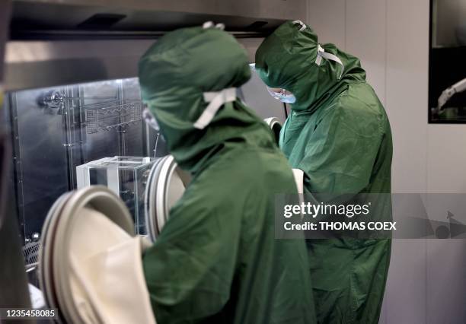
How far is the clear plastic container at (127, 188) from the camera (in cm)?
160.3
